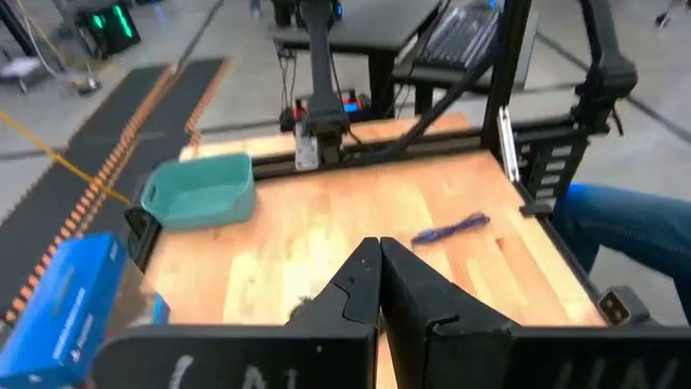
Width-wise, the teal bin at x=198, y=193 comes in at 8 in.
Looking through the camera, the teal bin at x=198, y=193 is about 30 in away.
